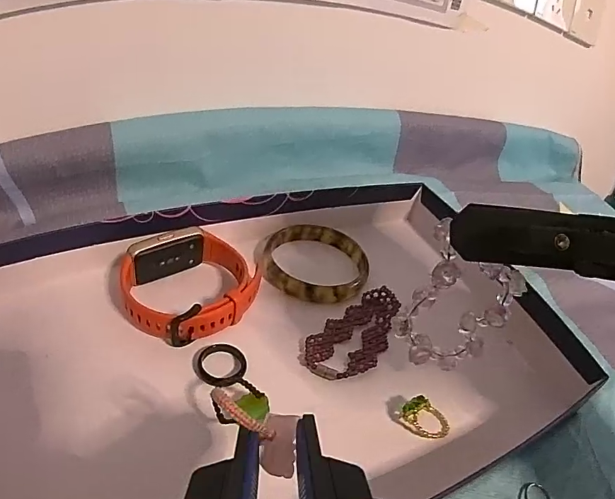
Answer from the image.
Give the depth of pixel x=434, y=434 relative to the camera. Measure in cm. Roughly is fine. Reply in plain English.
18 centimeters or so.
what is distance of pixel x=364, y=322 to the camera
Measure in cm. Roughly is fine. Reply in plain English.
Pixel x=364, y=322 sits about 23 centimeters away.
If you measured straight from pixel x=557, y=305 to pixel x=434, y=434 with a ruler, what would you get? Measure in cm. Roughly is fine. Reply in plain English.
About 16 centimeters.
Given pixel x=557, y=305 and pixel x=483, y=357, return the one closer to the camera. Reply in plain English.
The closer one is pixel x=483, y=357.
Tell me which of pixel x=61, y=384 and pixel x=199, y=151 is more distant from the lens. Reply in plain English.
The more distant is pixel x=199, y=151.
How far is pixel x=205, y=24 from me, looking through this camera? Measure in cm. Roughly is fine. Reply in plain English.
I'd say 28 centimeters.
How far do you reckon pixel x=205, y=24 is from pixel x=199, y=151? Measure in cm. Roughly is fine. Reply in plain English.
Looks like 10 centimeters.
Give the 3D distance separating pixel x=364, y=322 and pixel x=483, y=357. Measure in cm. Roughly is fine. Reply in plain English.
Around 7 centimeters, point to point.
